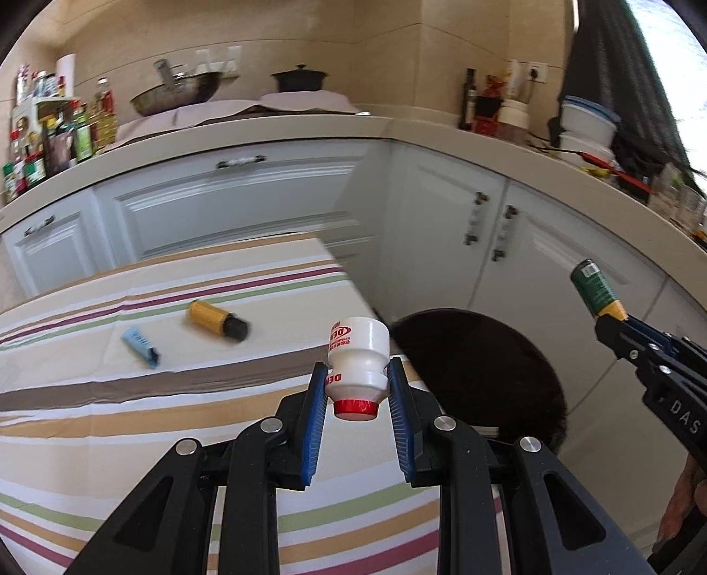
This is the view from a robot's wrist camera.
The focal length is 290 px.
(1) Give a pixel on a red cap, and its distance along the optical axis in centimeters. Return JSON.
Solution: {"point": [356, 410], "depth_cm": 9.7}
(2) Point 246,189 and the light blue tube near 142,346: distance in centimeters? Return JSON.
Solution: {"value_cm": 53.6}
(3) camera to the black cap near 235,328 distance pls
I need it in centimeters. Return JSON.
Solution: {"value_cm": 24.6}
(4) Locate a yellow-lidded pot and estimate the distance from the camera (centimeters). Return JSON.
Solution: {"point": null, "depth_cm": null}
